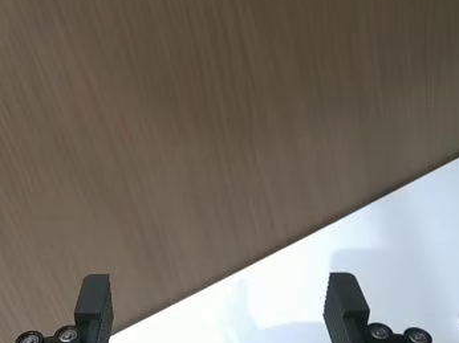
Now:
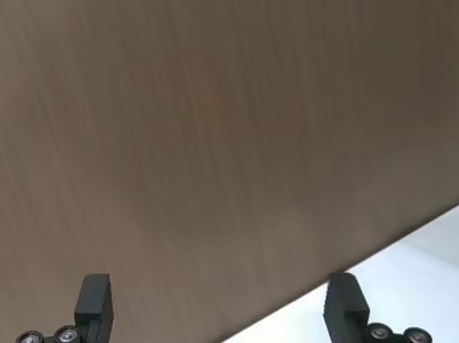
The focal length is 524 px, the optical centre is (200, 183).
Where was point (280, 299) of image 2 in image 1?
[321, 219]
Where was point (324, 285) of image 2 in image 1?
[370, 204]
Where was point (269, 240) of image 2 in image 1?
[310, 153]
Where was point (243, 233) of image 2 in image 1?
[280, 144]
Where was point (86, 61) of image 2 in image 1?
out of view
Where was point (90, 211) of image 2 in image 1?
[108, 114]
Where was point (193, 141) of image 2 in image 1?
[223, 36]
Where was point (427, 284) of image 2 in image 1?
out of view
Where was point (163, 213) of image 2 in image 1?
[190, 119]
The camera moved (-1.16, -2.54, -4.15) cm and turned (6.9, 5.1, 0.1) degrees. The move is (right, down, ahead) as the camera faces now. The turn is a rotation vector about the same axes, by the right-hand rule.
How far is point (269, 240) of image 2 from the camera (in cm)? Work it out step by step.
Same point in image 1: (310, 153)
Lens distortion: small
Without the rotation = (310, 153) rotated by (-6.9, -5.1, -0.1) degrees = (262, 216)
Disparity in y = 216 - 240 = -24 px
Pixels from centre = 216 - 183 = 33 px
Depth = (focal length * move down - pixels from centre * move ahead) / disparity = (524 * (-2.54) - 33 * (-4.15)) / (-24) = (-1330.96 - (-136.95)) / (-24) = -1194.01 / (-24) = 49.8 cm
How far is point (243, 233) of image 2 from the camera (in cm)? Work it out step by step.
Same point in image 1: (280, 144)
Lens distortion: small
Without the rotation = (280, 144) rotated by (-6.9, -5.1, -0.1) degrees = (233, 207)
Disparity in y = 207 - 233 = -26 px
Pixels from centre = 207 - 183 = 24 px
Depth = (focal length * move down - pixels from centre * move ahead) / disparity = (524 * (-2.54) - 24 * (-4.15)) / (-26) = (-1330.96 - (-99.6)) / (-26) = -1231.36 / (-26) = 47.4 cm
